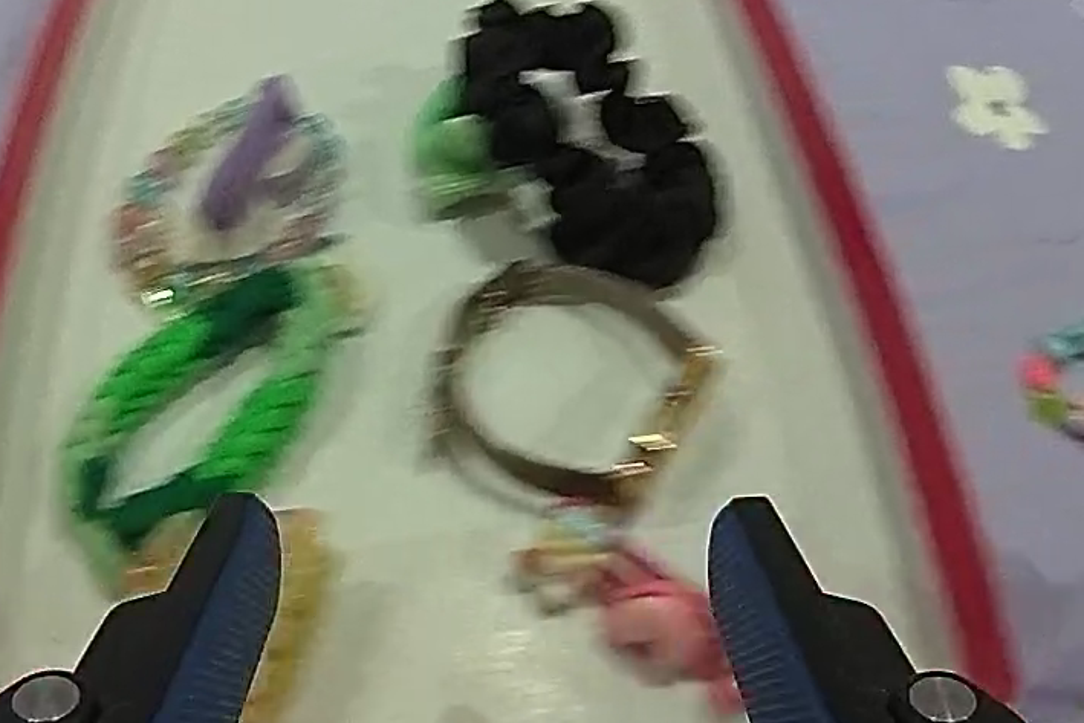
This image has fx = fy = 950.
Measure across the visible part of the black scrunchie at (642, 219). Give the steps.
Physical span: about 8.9 cm
Edge pixels: (498, 1), (682, 279)
Span in pixels = sqrt((682 - 498)^2 + (279 - 1)^2) = 333 px
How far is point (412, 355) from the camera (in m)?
0.219
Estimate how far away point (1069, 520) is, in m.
0.216
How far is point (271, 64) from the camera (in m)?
0.268
